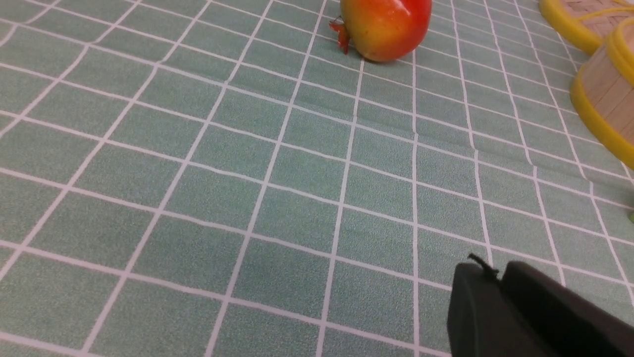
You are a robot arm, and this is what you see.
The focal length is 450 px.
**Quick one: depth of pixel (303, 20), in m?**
About 0.41 m from the camera.

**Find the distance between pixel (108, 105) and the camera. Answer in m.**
Pixel (108, 105) sits about 0.27 m away.

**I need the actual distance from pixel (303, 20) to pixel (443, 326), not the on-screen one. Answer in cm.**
It comes to 30 cm.

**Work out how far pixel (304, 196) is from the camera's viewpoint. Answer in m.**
Its depth is about 0.26 m.

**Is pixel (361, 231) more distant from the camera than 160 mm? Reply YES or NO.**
YES.

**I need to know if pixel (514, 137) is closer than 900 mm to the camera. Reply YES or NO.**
YES.

